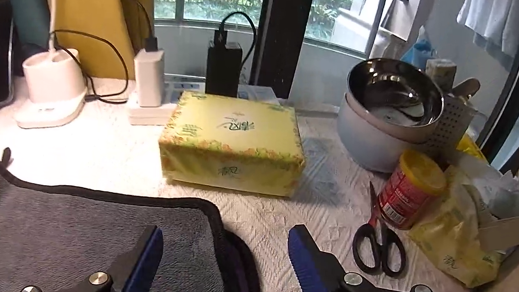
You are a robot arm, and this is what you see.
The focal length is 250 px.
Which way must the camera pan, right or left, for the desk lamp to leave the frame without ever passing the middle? right
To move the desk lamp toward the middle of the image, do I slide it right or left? right
